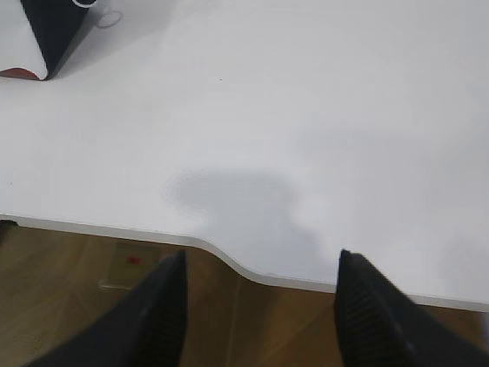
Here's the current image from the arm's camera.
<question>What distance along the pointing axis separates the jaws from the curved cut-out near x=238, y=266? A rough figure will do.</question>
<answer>Moving straight along its axis, the tool tip reaches the level of the curved cut-out near x=238, y=266 after 0.18 m.</answer>
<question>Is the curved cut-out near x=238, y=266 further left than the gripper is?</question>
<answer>yep</answer>
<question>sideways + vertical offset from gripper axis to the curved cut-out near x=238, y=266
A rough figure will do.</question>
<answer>To center the curved cut-out near x=238, y=266 on the tool axis, the gripper moves 0.01 m to the left and 0.11 m down.</answer>
